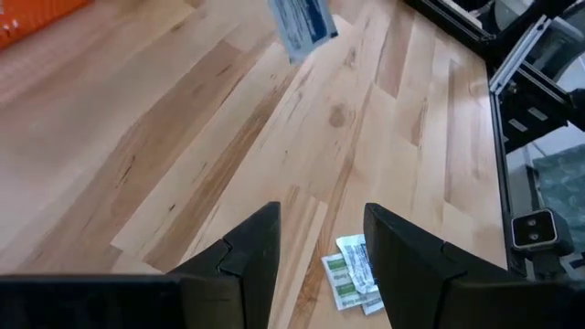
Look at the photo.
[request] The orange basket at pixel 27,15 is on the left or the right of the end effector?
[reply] left
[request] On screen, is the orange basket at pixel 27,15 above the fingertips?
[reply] yes
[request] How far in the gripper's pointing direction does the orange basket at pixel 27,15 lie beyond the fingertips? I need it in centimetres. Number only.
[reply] 14.8
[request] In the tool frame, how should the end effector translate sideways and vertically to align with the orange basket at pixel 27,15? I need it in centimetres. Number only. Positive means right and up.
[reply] (-21.0, 8.7)
